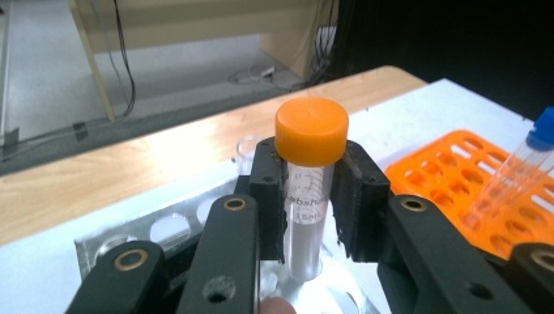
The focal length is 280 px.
Measured point to point, the metal rack at (170, 229) and the spot at pixel (247, 59) are 2.02 m apart.
The estimated depth of the orange-capped tube at (307, 190) from the camera is 0.10 m.
Measured from the camera, the spot at pixel (247, 59) is 2.01 m away.
From where the picture was taken, the metal rack at (170, 229) is about 0.13 m away.
Seen from the camera, of the spot at pixel (63, 233) and the spot at pixel (507, 139) the further one is the spot at pixel (507, 139).
From where the picture was taken, the spot at pixel (37, 244) is about 0.20 m away.
The orange-capped tube at (307, 190) and the spot at pixel (144, 76) are 1.88 m apart.
The Euclidean distance from the spot at pixel (507, 139) to the spot at pixel (37, 244) measures 0.49 m.
